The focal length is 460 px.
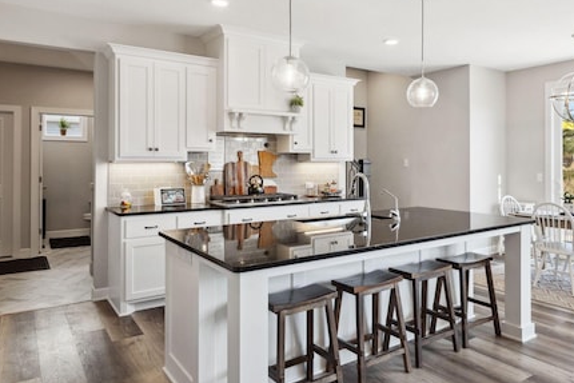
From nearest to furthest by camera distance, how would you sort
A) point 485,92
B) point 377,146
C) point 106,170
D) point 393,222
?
1. point 393,222
2. point 106,170
3. point 485,92
4. point 377,146

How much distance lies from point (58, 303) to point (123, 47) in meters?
2.45

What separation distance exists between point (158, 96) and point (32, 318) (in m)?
2.17

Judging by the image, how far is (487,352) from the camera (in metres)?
3.08

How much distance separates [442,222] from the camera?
3.19 meters

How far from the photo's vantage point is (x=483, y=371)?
111 inches

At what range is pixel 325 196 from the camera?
17.9 feet

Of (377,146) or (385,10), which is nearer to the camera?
(385,10)

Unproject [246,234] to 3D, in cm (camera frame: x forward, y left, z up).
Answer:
(279, 23, -25)

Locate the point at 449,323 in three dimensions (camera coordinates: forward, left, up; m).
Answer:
(3.35, -1.20, -0.97)

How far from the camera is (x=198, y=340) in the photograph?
247cm

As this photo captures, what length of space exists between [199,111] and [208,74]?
15.6 inches

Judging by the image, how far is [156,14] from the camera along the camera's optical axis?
4.23 metres

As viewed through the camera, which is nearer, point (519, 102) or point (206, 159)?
point (206, 159)

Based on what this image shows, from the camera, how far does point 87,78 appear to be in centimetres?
741

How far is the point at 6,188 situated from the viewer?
22.5 ft

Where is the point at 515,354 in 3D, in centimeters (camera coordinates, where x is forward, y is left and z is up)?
(305, -155, -110)

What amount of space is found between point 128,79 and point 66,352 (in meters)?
2.33

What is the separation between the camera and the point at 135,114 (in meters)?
4.41

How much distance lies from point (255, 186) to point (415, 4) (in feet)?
8.21

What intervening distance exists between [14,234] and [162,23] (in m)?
4.05

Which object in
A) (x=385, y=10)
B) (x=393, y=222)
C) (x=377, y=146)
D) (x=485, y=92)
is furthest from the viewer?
(x=377, y=146)

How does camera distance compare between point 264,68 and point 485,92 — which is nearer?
point 264,68
